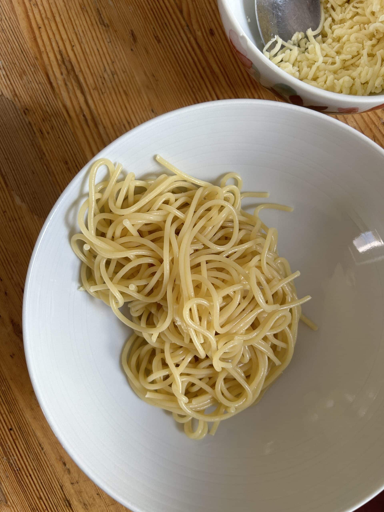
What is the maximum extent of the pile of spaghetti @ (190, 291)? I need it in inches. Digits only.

6.3

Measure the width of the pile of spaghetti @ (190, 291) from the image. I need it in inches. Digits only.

4.5

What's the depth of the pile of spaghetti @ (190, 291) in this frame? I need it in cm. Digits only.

28.8

